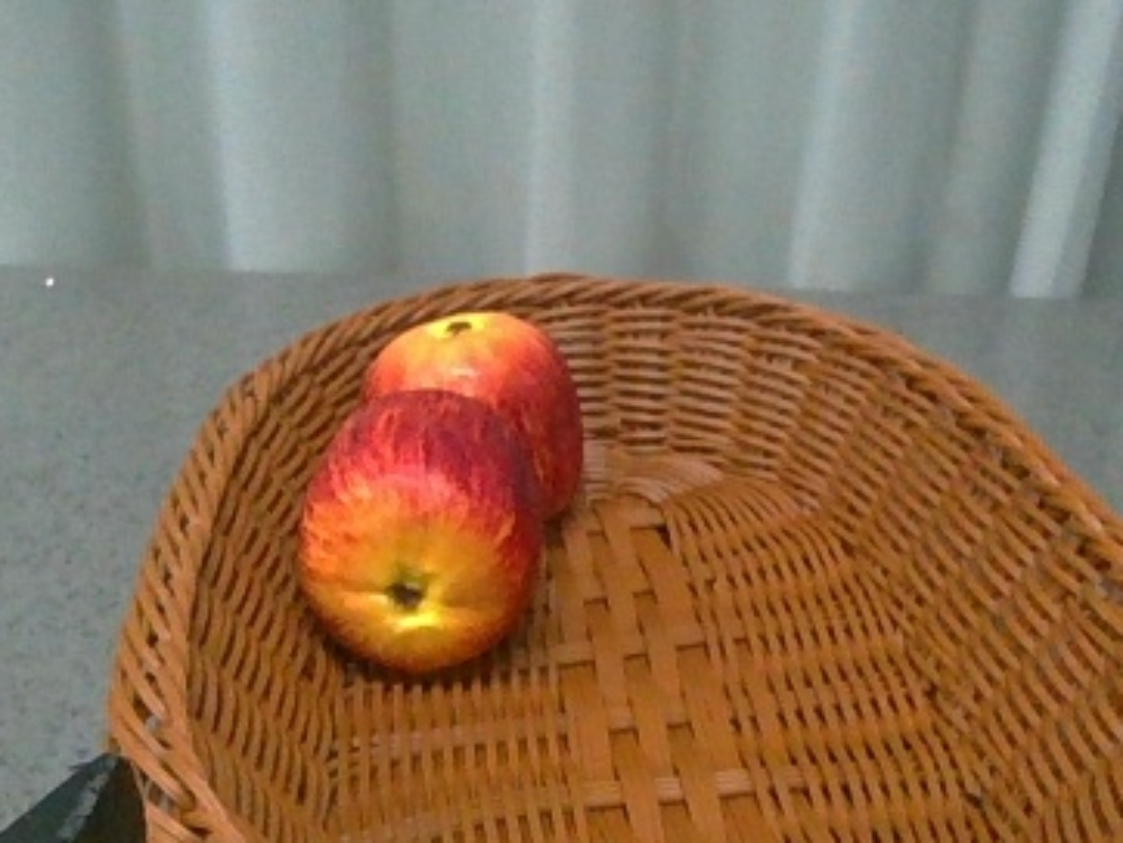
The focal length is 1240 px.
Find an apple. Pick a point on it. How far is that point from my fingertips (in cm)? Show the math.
Where the fingertips would meet: at (638, 774), depth: about 10.2 cm
Apple: at (423, 503), depth: about 31.0 cm
Ahead = object depth - fingertip depth = 31.0 - 10.2 = 20.8 cm
Right of the fingertips: about -3.5 cm
Down from the fingertips: about -2.4 cm
Distance = sqrt(ahead^2 + right^2 + down^2) = sqrt(20.8^2 + (-3.5)^2 + (-2.4)^2) = 21.2 cm
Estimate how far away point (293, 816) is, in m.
0.272
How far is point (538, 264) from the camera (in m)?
0.670
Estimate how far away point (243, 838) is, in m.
0.208
